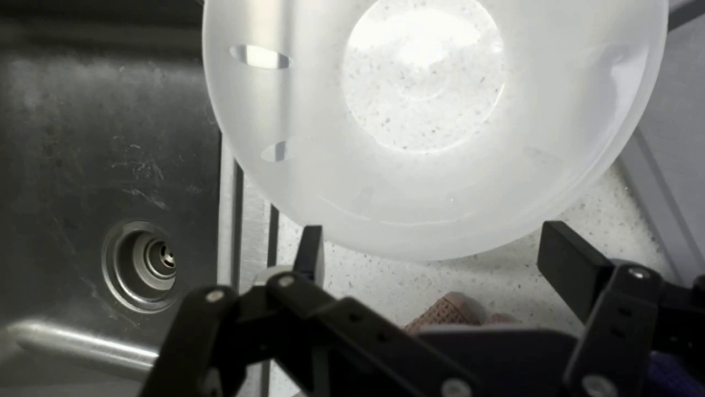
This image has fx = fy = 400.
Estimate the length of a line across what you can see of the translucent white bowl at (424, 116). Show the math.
Physical span: about 18.5 cm
Opposite edges: (222, 129), (633, 129)
Span in the image = 633 - 222 = 411 px
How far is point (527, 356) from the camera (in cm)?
8.6
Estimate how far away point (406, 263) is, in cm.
28.2
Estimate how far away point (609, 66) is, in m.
0.18
